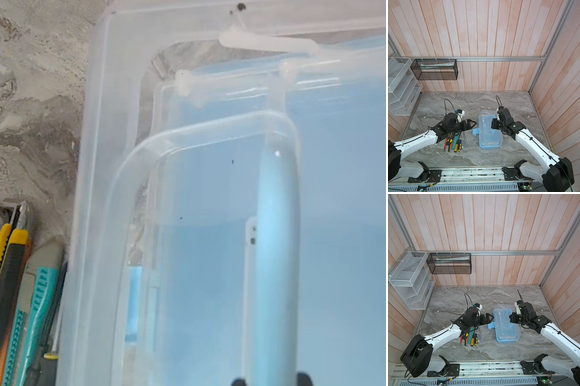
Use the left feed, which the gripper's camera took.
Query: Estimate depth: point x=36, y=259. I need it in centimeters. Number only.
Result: 36.9
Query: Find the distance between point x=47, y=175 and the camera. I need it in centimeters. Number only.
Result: 39.9
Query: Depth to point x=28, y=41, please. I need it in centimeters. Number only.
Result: 44.4
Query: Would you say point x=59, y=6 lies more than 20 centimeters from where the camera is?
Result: yep
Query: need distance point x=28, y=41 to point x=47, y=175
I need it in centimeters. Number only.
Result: 14.7
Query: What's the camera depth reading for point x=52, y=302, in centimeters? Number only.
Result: 36.2
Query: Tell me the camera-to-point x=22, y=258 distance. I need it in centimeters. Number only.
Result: 38.1
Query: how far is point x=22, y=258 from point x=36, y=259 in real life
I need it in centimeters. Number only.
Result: 1.9
